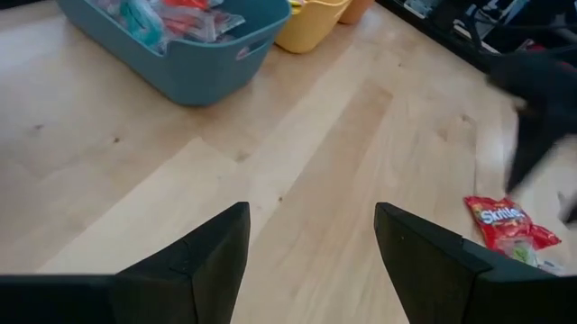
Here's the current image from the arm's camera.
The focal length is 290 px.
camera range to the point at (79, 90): 24.1 centimetres
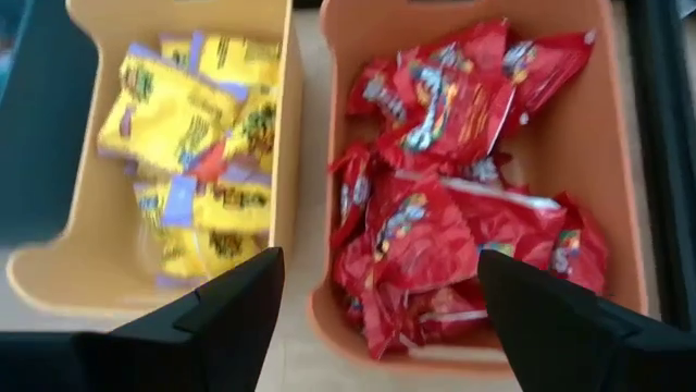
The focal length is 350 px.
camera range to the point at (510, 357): 8.9 centimetres
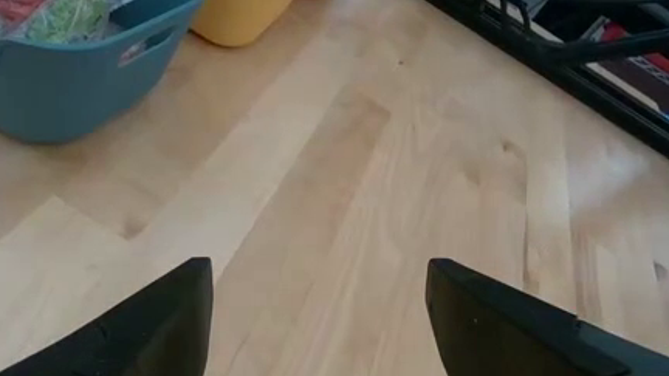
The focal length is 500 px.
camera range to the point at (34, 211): 23.3 centimetres
